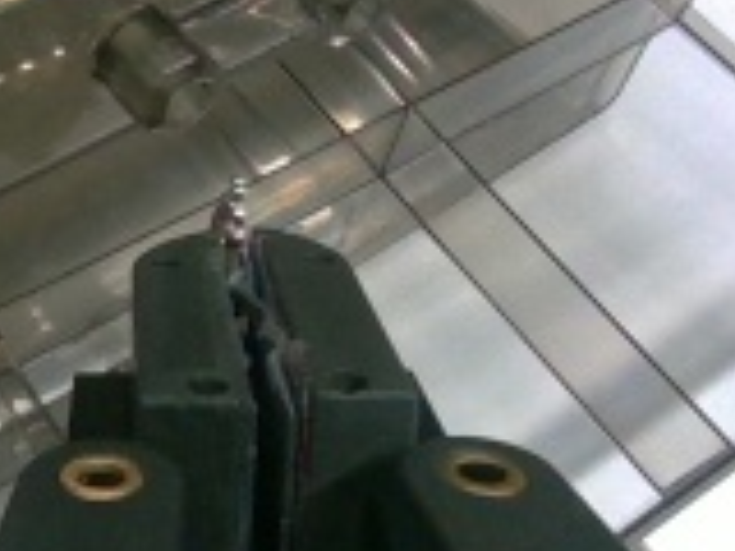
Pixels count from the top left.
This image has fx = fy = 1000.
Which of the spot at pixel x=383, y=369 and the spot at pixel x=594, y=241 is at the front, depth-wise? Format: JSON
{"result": "spot at pixel x=383, y=369"}
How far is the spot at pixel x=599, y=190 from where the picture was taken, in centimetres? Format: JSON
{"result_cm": 23}
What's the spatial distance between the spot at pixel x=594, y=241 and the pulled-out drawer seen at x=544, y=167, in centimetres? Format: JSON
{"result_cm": 2}
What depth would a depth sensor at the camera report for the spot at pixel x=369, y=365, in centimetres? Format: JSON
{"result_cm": 8}
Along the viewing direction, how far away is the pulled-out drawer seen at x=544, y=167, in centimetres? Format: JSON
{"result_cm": 23}
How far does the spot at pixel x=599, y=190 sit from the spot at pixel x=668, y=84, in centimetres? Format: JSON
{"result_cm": 4}
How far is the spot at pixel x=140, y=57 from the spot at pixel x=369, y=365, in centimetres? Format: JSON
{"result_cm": 5}
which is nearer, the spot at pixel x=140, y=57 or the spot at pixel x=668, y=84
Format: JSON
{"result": "spot at pixel x=140, y=57"}
